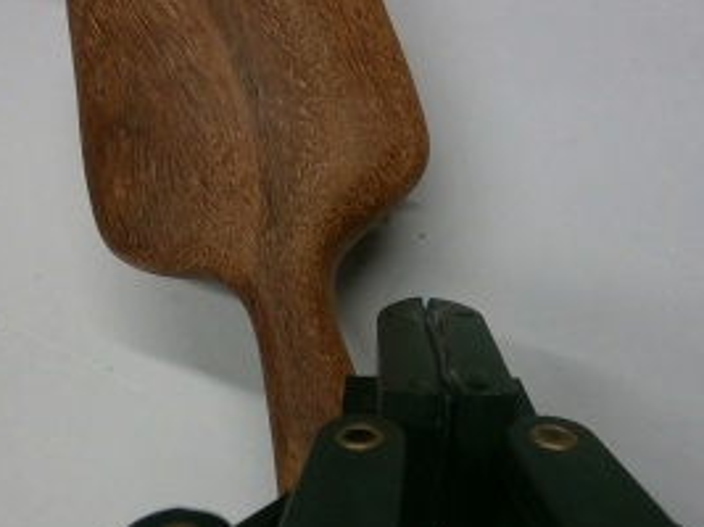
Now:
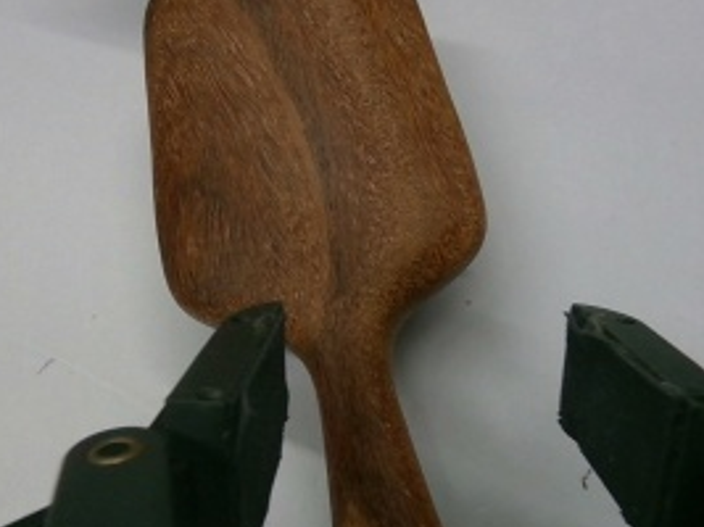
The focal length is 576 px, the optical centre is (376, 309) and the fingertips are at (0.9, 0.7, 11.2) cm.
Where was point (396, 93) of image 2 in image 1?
[328, 14]
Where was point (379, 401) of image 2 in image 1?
[318, 332]
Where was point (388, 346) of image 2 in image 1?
[328, 277]
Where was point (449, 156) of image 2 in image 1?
[386, 77]
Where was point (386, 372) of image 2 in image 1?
[325, 304]
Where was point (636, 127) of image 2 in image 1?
[595, 46]
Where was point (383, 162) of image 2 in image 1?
[314, 85]
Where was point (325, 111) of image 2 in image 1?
[252, 37]
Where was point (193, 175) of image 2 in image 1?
[118, 114]
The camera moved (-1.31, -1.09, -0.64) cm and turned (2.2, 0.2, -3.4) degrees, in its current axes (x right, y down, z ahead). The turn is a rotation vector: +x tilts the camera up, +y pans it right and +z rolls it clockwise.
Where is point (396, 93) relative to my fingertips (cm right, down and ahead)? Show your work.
Match in image 1: (328, 14)
Lens distortion: small
Corrected for the turn = (328, 14) rotated by (-2.2, -0.2, 3.4) degrees = (344, 39)
Parallax in y = 39 - 93 = -54 px
Pixels from centre = 39 - 309 = -270 px
Depth = (focal length · move down - pixels from centre · move ahead) / parallax = (576 · (-1.09) - (-270) · (-0.64)) / (-54) = (-627.84 - 172.8) / (-54) = -800.64 / (-54) = 14.8 cm
Right of the camera = (x - centre x) · depth / focal length = (396 - 376) · 14.8 / 576 = 0.5 cm
Down from the camera = (y - centre y) · depth / focal length = (93 - 309) · 14.8 / 576 = -5.6 cm
Offset = (right, down, depth) - fingertips = (0.5, -5.6, 14.8) - (0.9, 0.7, 11.2) = (-0.4, -6.3, 3.6) cm
Between the fingers? no
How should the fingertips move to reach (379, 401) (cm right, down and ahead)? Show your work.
Match in image 1: (318, 332)
Lens distortion: small
Corrected for the turn = (318, 332) rotated by (-2.2, -0.2, 3.4) degrees = (314, 351)
Parallax in x = 314 - 379 = -65 px
Pixels from centre = 314 - 376 = -62 px
Depth = (focal length · move right - pixels from centre · move ahead) / parallax = (576 · (-1.31) - (-62) · (-0.64)) / (-65) = (-754.56 - 39.68) / (-65) = -794.24 / (-65) = 12.2 cm
Right of the camera = (x - centre x) · depth / focal length = (379 - 376) · 12.2 / 576 = 0.1 cm
Down from the camera = (y - centre y) · depth / focal length = (401 - 309) · 12.2 / 576 = 1.9 cm
Offset = (right, down, depth) - fingertips = (0.1, 1.9, 12.2) - (0.9, 0.7, 11.2) = (-0.8, 1.2, 1.0) cm
Between the fingers? maybe
